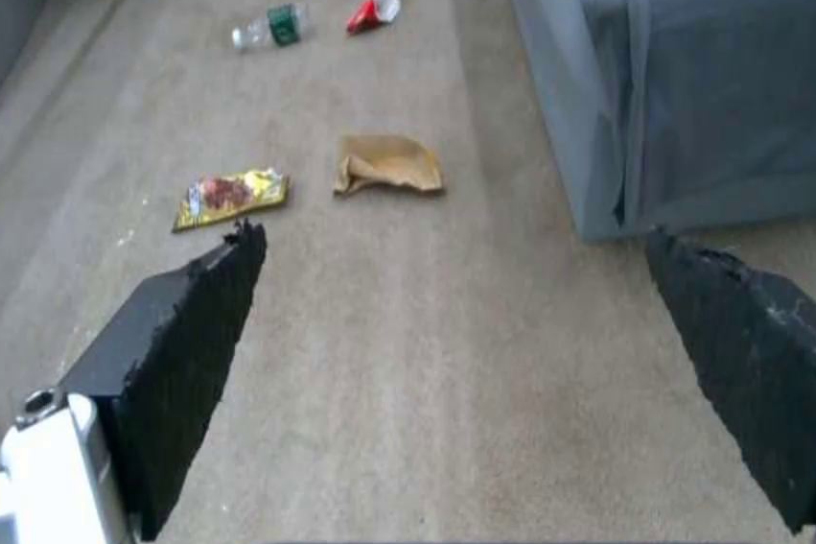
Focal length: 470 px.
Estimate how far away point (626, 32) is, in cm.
42.1
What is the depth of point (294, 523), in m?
0.50
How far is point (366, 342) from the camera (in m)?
0.61
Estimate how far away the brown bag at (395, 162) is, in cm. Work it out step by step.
Actual size ≈ 15.9 cm
Opposite edges: (339, 164), (439, 162)
Apparent size = √((439 - 339)² + (164 - 162)²) = 100 px
Depth = focal length × actual size / apparent size = 470 × 15.9 / 100 = 74.7 cm
